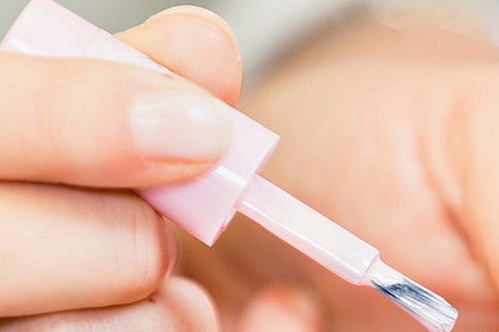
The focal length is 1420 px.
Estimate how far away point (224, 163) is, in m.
0.167
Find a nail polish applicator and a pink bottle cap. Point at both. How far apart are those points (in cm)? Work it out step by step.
Nail polish applicator: at (232, 176), depth ≈ 16.8 cm
Pink bottle cap: at (169, 200), depth ≈ 17.1 cm
Difference in the image plane ≈ 0.8 cm
Depth difference = 17.1 - 16.8 = 0.3 cm
Distance = sqrt(difference in the image plane^2 + depth difference^2) = sqrt(0.8^2 + 0.3^2) = 0.9 cm
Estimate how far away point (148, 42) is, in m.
0.171
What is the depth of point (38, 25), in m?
0.166
